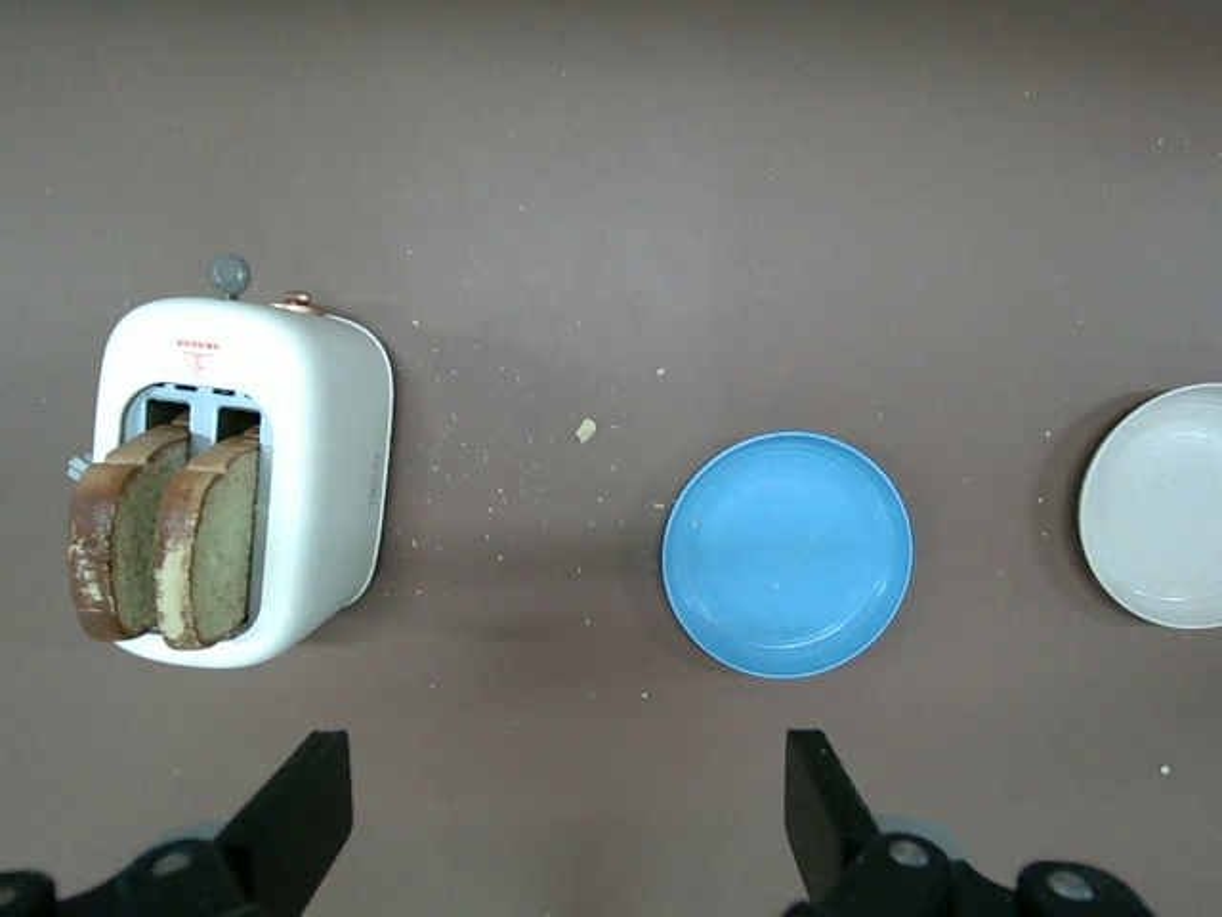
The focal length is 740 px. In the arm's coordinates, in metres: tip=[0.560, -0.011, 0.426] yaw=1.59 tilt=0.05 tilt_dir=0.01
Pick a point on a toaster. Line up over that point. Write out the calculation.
Toaster: pixel (291, 367)
Where the gripper would land: (605, 469)
Error right in the picture ~ -0.177 m
Error up in the picture ~ 0.085 m
Picture right, in the arm's axes = (cos(yaw), sin(yaw)) = (cos(1.59), sin(1.59)) = (-0.019, 1.000)
Picture up, in the arm's axes = (-sin(yaw), cos(yaw)) = (-1.000, -0.019)
Move = error right * picture right + error up * picture up = -0.177 * (-0.019, 1.000) + 0.085 * (-1.000, -0.019) = (-0.082, -0.179) m
New position = tip + move = (0.560, -0.011) + (-0.082, -0.179) = (0.478, -0.190) m
Distance to move = sqrt((-0.082)**2 + (-0.179)**2) = 0.197 m
Lined up before the move (within 0.02 m)? 0.197 >= 0.02, so no
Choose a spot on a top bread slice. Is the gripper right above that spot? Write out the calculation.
Top bread slice: pixel (111, 524)
Where the gripper would land: (605, 469)
Error right in the picture ~ -0.241 m
Error up in the picture ~ 0.011 m (as if seen from straight overhead; perspective puts the point's pixel below the landing spot)
Picture right, in the arm's axes = (cos(yaw), sin(yaw)) = (cos(1.59), sin(1.59)) = (-0.019, 1.000)
Picture up, in the arm's axes = (-sin(yaw), cos(yaw)) = (-1.000, -0.019)
Move = error right * picture right + error up * picture up = -0.241 * (-0.019, 1.000) + 0.011 * (-1.000, -0.019) = (-0.006, -0.241) m
New position = tip + move = (0.560, -0.011) + (-0.006, -0.241) = (0.554, -0.252) m
Distance to move = sqrt((-0.006)**2 + (-0.241)**2) = 0.241 m
Lined up (within 0.02 m)? 0.241 >= 0.02, so no
